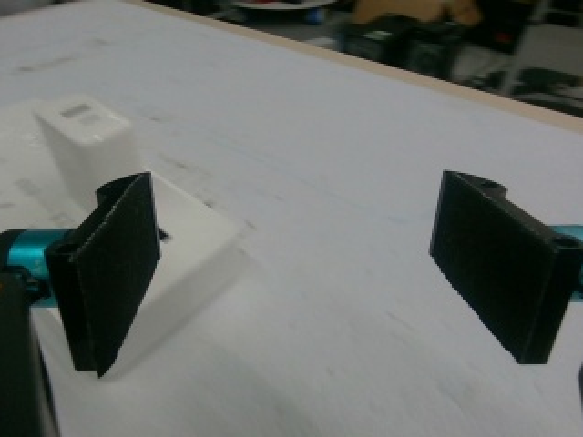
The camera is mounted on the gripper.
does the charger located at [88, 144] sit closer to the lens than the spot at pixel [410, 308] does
Yep.
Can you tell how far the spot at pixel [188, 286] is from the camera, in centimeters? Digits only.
17.1
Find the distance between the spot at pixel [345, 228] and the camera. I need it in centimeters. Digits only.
24.2
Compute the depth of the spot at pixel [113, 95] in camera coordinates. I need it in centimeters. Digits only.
35.6
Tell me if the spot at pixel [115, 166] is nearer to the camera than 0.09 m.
Nope.
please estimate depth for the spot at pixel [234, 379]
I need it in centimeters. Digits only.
16.7
